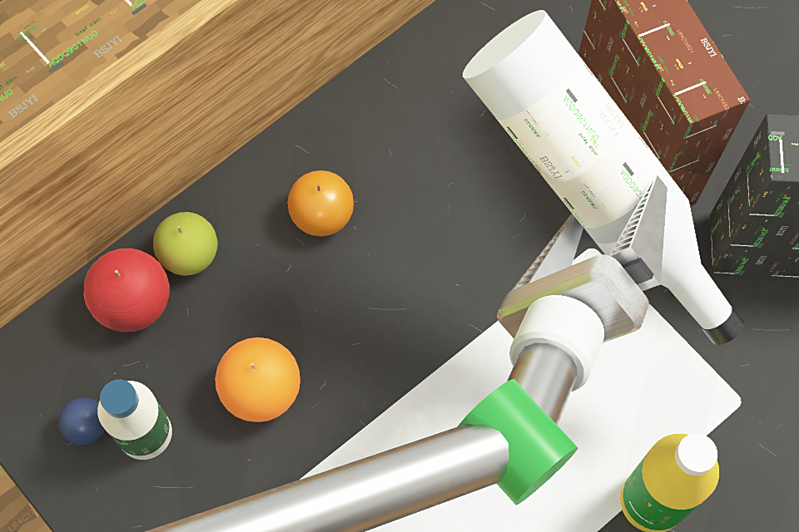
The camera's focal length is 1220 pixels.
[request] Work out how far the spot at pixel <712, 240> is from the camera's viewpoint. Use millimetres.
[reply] Approx. 1197 millimeters
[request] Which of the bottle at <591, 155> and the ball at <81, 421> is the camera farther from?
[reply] The ball
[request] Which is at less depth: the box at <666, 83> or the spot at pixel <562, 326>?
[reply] The spot at pixel <562, 326>
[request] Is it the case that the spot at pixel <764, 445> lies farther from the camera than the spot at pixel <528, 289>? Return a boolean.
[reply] True
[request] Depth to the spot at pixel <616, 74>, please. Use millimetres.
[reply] Approx. 1129 millimeters
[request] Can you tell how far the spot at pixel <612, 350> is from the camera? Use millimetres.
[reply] Approx. 1160 millimeters
